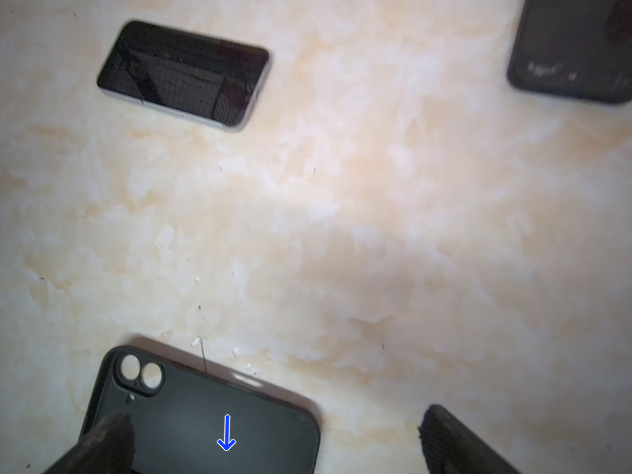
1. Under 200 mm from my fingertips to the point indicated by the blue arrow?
Yes.
